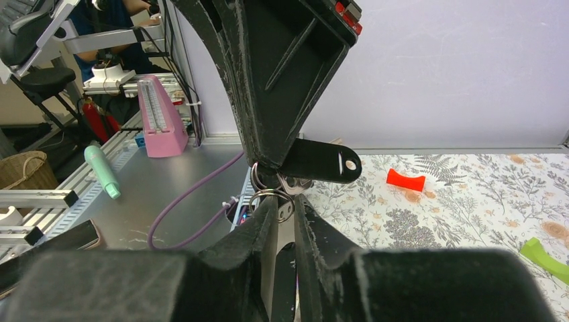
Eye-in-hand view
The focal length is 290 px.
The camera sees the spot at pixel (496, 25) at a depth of 63.4 centimeters.
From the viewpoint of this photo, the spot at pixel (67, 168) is 214.2 centimeters away.
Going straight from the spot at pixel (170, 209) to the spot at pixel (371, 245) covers 40.6 centimeters.
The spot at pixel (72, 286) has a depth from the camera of 3.2 centimeters.
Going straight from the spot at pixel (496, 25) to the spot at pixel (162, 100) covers 79.2 centimeters.
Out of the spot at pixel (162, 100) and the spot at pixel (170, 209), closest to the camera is the spot at pixel (170, 209).
